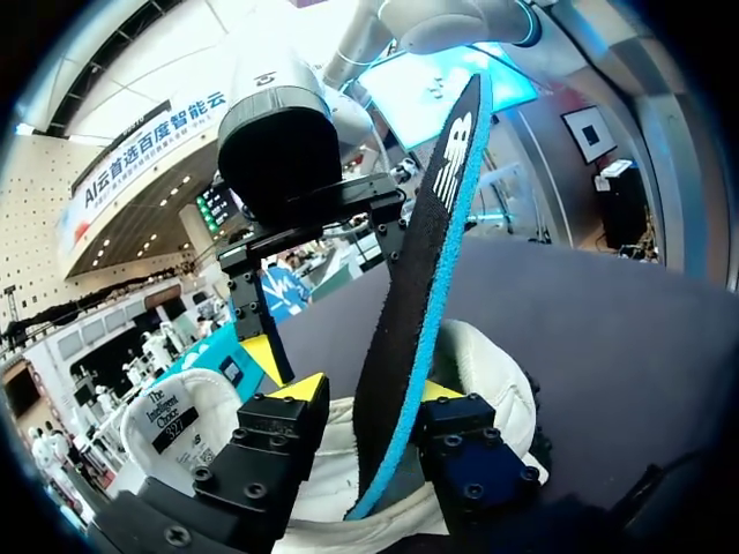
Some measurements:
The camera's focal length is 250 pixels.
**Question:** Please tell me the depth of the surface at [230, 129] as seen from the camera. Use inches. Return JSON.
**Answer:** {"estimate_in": 3.4}

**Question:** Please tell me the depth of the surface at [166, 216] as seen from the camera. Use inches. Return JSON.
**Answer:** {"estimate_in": 216.2}

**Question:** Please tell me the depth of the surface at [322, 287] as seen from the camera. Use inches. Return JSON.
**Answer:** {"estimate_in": 42.2}

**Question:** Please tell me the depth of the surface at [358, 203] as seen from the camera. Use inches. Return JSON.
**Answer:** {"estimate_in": 6.0}

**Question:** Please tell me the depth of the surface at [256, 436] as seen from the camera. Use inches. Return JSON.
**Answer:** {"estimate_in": 2.6}

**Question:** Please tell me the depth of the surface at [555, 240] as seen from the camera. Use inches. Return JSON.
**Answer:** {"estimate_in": 58.9}

